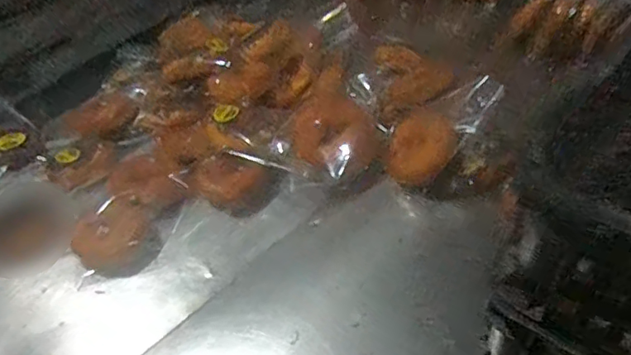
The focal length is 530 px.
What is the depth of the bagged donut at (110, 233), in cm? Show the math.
Edges: (71, 241), (161, 241)
Actual size ≈ 11.3 cm
Apparent size = 161 − 71 = 90 px
Distance = focal length × actual size / apparent size = 530 × 11.3 / 90 = 66.5 cm
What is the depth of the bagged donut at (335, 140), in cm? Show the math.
Edges: (289, 135), (379, 135)
Actual size ≈ 11.9 cm
Apparent size = 379 − 289 = 90 px
Distance = focal length × actual size / apparent size = 530 × 11.9 / 90 = 70.1 cm
